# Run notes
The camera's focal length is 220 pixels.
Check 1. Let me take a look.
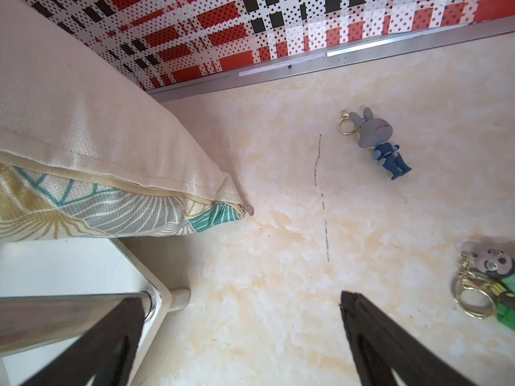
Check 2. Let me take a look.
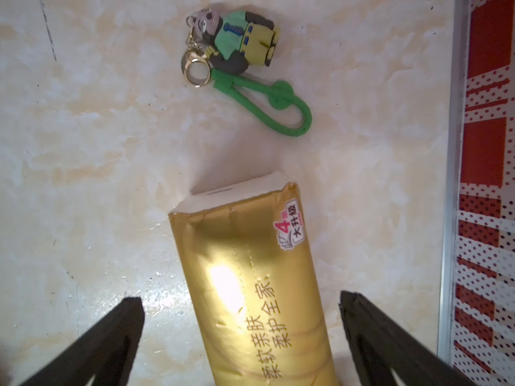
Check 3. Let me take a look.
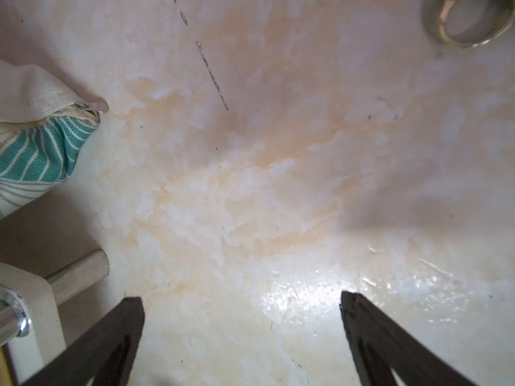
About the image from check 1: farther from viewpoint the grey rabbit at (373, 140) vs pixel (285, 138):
Pixel (285, 138)
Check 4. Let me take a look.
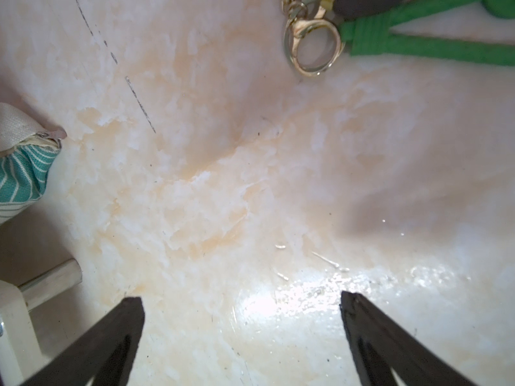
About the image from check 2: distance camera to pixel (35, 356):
7.3 inches
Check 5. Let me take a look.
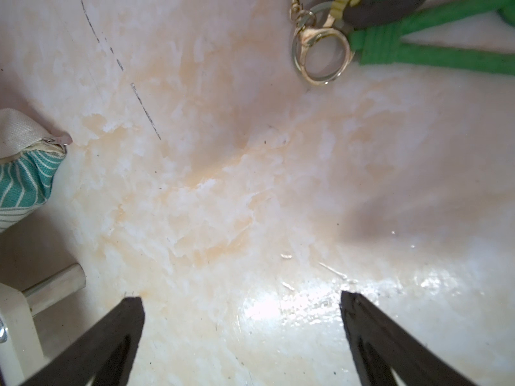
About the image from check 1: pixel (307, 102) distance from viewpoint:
12.2 inches
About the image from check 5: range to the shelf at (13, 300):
6.4 inches
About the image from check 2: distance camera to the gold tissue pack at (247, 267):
5.0 inches
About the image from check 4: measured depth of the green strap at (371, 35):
3.8 inches
